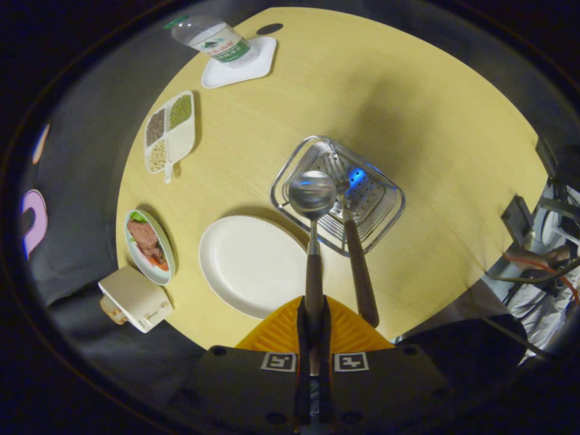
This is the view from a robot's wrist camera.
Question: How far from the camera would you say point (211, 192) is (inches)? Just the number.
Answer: 11.8

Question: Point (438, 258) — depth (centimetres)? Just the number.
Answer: 21.0

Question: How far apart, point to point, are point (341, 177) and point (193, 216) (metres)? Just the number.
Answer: 0.259

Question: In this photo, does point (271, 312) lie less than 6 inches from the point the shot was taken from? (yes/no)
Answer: no

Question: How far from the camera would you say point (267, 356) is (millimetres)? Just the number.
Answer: 63

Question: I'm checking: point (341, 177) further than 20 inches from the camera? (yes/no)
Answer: no

